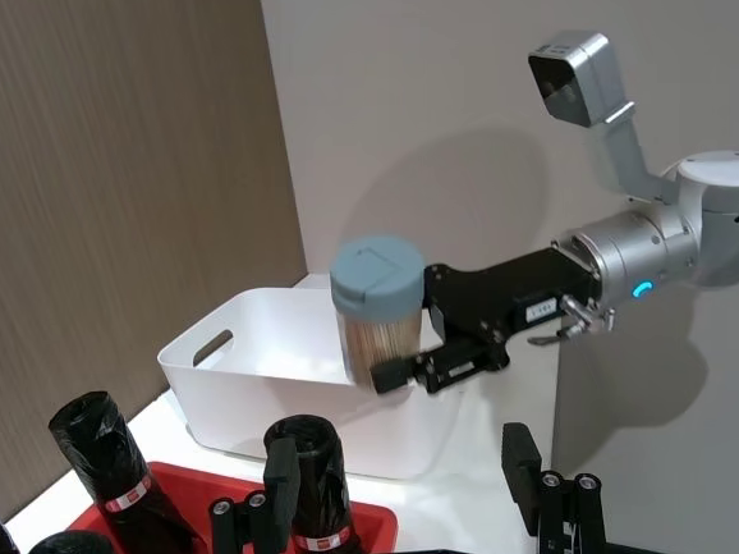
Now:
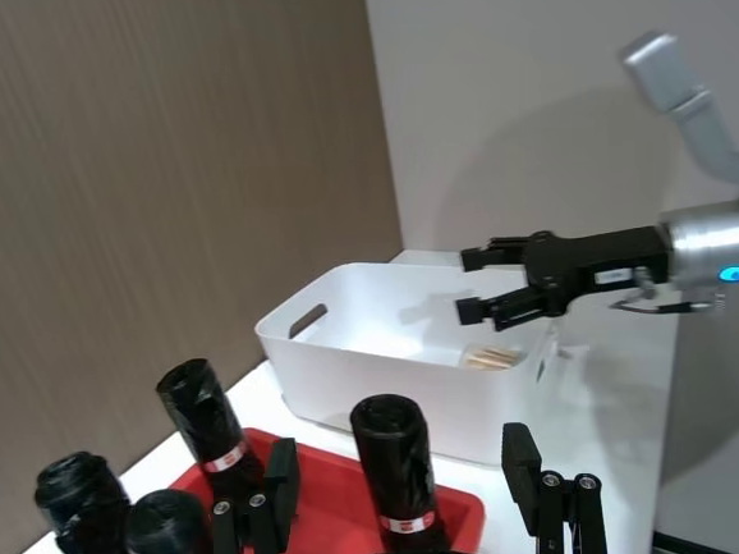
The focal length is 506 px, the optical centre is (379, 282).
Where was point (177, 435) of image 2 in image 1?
[71, 475]
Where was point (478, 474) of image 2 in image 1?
[389, 489]
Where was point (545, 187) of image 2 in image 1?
[442, 213]
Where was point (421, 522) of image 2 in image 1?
[337, 538]
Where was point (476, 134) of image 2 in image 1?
[377, 163]
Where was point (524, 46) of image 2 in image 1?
[420, 83]
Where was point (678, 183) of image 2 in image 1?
[556, 211]
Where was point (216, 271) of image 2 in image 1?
[112, 298]
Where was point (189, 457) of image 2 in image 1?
[87, 497]
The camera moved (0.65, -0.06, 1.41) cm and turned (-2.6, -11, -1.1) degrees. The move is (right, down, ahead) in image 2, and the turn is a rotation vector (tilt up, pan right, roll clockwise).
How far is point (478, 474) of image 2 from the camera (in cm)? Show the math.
In image 1: (389, 489)
Lens distortion: small
With the camera's turn undone = (389, 489) rotated by (2.6, 11, 1.1) degrees = (483, 468)
Disparity in y = 468 − 474 = -6 px, too small to triangulate
Depth ≈ 47.1 cm
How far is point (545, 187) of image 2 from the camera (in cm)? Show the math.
In image 1: (442, 213)
Lens distortion: small
With the camera's turn undone = (442, 213) rotated by (2.6, 11, 1.1) degrees = (547, 188)
Disparity in x = 547 − 545 = 2 px, too small to triangulate
Depth ≈ 80.9 cm
